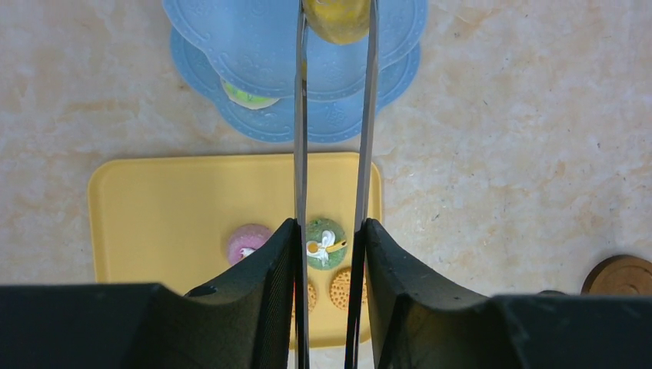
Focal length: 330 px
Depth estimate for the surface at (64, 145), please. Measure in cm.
It's about 34.4 centimetres away.
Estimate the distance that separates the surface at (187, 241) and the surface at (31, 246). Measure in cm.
Estimated: 16.2 centimetres.
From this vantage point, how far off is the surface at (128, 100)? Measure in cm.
The depth is 34.7 centimetres.
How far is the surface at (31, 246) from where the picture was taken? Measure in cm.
The camera is 34.8 centimetres from the surface at (31, 246).
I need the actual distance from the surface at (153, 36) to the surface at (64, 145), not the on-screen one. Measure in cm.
About 14.7 centimetres apart.
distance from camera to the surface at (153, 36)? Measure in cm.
The depth is 34.5 centimetres.
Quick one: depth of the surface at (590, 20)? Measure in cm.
Depth: 39.0 centimetres.
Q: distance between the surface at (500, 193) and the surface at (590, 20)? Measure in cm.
It comes to 23.1 centimetres.
